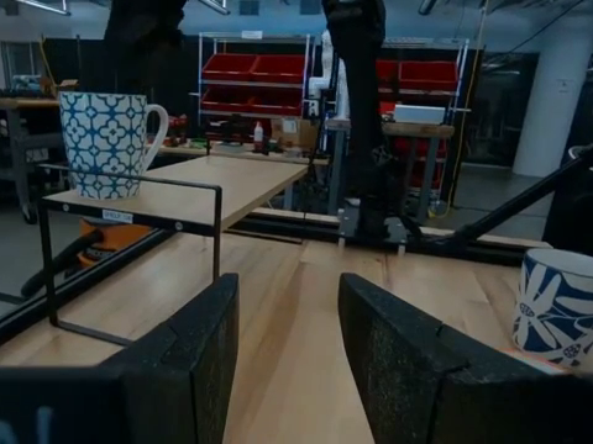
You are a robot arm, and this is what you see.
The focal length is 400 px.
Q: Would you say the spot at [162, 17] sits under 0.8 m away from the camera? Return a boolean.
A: true
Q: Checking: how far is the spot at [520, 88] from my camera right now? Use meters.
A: 4.38 m
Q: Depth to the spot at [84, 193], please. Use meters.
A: 0.39 m
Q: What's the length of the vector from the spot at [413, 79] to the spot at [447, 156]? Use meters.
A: 0.69 m
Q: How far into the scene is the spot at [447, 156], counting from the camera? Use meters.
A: 3.44 m
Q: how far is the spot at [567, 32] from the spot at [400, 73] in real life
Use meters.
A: 2.15 m
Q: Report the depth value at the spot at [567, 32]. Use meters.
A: 4.22 m
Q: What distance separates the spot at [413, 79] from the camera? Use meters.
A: 3.34 m
